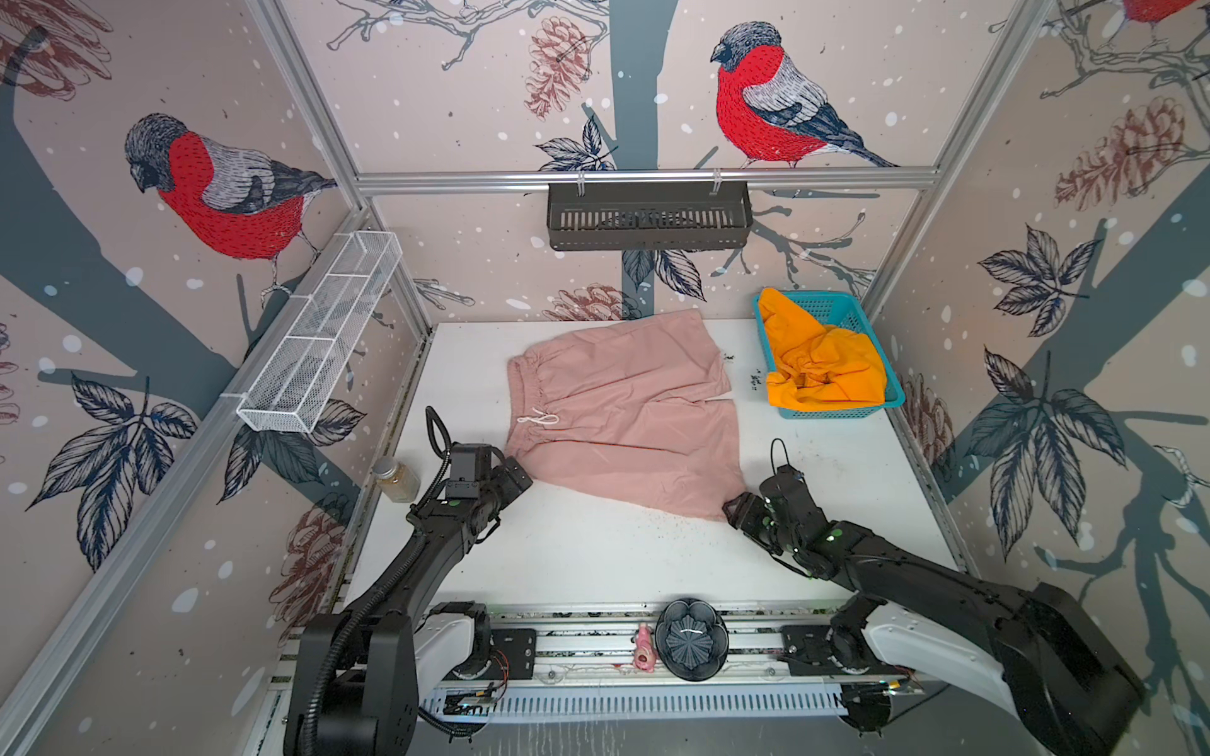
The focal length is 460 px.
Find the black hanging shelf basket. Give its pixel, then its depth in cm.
(714, 213), 95.6 cm
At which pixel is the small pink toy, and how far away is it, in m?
(646, 653), 0.713 m
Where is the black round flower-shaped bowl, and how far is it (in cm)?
(691, 639), 75.0 cm
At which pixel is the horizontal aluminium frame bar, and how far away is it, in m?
(546, 182), 0.934 m
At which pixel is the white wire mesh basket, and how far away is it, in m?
(321, 325), 0.802 m
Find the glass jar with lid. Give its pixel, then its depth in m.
(392, 476), 0.851 m
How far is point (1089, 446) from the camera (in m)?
0.644
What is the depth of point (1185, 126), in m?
0.528
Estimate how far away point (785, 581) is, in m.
0.822
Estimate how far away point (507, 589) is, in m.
0.817
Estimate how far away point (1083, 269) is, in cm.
64.7
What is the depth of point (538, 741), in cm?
67.5
